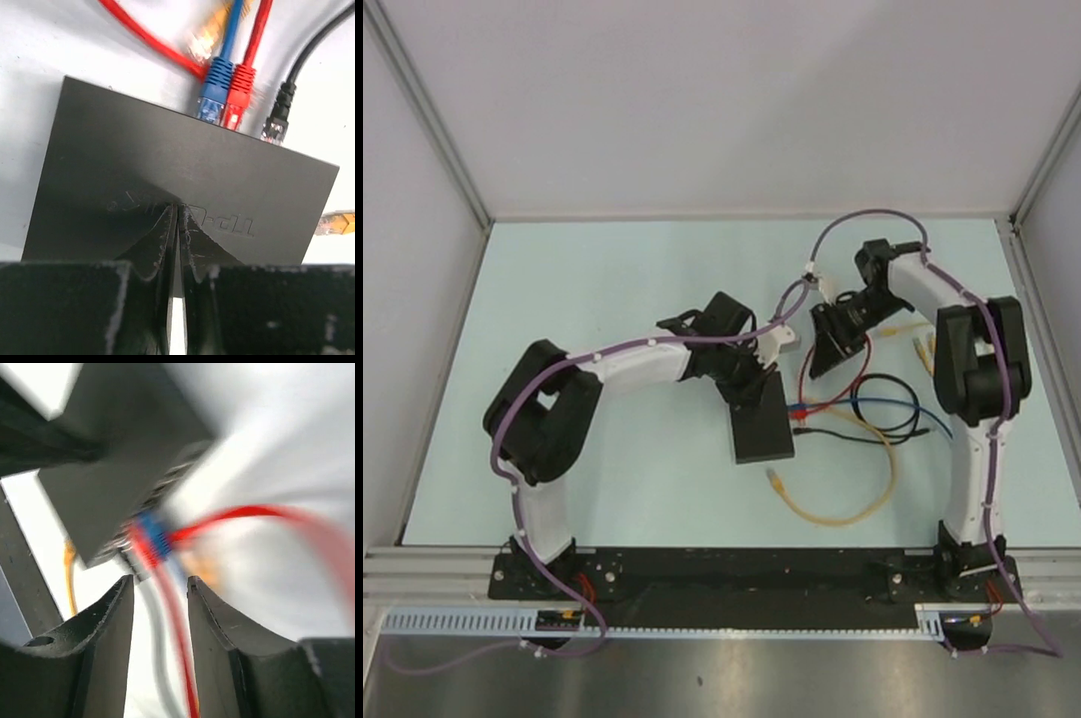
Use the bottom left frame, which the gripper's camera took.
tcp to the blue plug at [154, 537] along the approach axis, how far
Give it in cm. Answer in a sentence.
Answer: Ignoring sideways offset, the blue plug at [154, 537] is ahead of the fingertips along the gripper's axis by 6.0 cm.
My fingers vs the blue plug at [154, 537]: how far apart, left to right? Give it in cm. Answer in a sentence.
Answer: With respect to the gripper tips, the lateral displacement of the blue plug at [154, 537] is 0.4 cm to the left.
